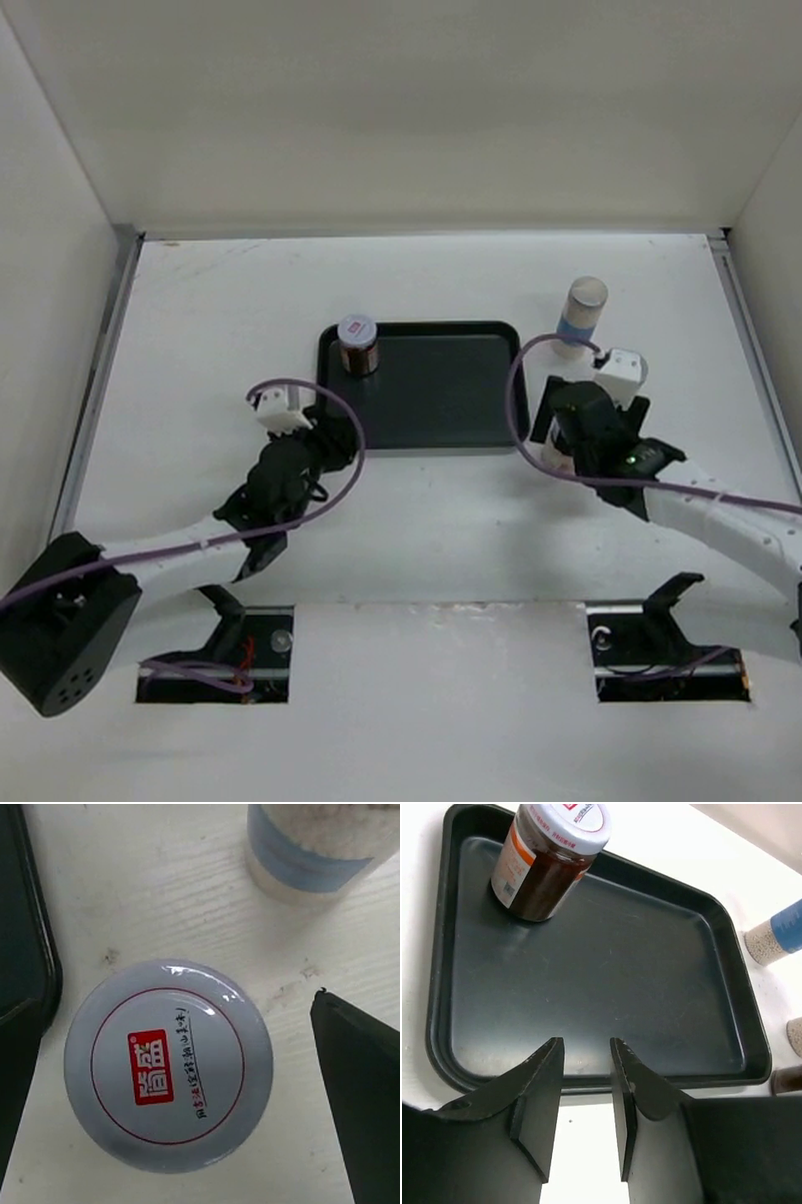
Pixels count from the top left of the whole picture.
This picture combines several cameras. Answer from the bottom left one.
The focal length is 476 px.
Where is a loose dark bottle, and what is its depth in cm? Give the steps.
Position in the image: (170, 1066)
Edge pixels: (168, 959), (168, 1172)
Size in pixels = 1172 - 959 = 213 px
Real size ≈ 5.9 cm
Distance = focal length * real size / size in pixels = 476 * 5.9 / 213 = 13.2 cm
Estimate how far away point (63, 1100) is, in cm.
23.2
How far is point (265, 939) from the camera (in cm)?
23.1
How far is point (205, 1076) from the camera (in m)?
0.129
